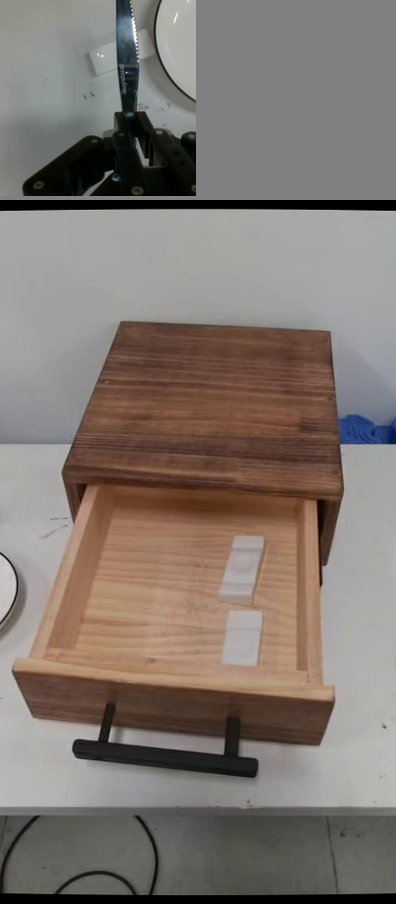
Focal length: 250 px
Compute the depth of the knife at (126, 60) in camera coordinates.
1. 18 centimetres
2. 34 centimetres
1

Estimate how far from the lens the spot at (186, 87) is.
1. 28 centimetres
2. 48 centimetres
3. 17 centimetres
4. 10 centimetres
1

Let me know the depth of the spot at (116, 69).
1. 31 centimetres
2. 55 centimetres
1

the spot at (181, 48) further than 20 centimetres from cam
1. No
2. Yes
2

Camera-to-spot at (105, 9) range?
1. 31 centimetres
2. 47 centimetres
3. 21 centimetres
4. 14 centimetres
1

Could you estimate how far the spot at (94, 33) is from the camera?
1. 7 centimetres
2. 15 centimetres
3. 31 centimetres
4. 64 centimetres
3

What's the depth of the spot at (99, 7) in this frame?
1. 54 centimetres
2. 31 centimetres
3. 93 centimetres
2

